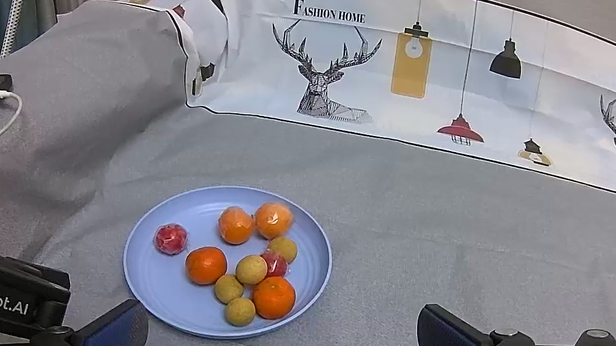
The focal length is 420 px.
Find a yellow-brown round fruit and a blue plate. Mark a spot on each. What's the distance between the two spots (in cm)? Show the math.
Yellow-brown round fruit: at (227, 287), depth ≈ 35.7 cm
Blue plate: at (159, 282), depth ≈ 37.7 cm
Difference in the image plane ≈ 6.8 cm
Depth difference = 37.7 - 35.7 = 2.0 cm
Distance = √(difference in the image plane² + depth difference²) = √(6.8² + 2.0²) = 7.1 cm
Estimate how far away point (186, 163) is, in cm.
54.3
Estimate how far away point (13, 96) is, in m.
0.324
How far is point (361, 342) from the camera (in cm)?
34.2
